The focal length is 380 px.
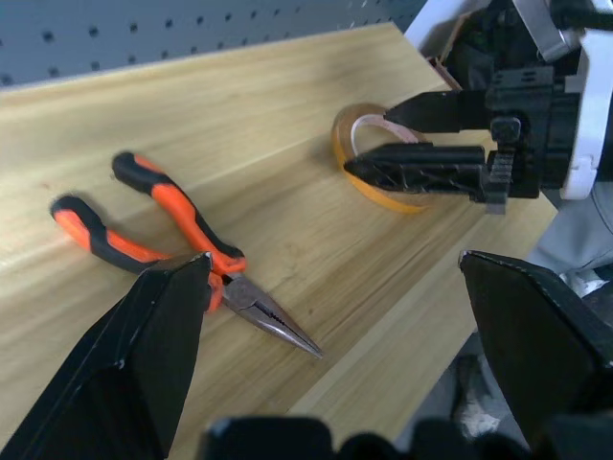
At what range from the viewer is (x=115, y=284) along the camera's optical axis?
0.193 metres

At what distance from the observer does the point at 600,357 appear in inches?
2.37

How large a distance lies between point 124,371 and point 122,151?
19.9cm

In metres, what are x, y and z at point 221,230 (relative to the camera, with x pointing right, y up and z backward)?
(-0.052, 0.001, -0.232)

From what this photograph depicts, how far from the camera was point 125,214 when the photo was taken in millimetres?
212

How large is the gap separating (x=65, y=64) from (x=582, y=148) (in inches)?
10.94

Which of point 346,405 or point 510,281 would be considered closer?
point 510,281

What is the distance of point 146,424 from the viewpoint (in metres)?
0.067

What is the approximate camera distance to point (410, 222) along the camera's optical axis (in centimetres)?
30.3

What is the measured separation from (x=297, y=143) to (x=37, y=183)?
17.1 centimetres

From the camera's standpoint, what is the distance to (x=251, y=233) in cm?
23.9

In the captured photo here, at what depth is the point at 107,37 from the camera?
0.227 meters

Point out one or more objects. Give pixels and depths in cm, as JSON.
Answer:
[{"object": "pliers", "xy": [186, 214], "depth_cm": 20.9}]

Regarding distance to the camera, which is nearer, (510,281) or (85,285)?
(510,281)

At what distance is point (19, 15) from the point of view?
0.187 meters

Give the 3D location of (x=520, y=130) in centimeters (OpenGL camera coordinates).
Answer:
(9.9, 4.7, -17.3)

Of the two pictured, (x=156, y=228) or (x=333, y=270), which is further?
(x=333, y=270)

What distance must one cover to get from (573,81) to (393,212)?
6.14 inches
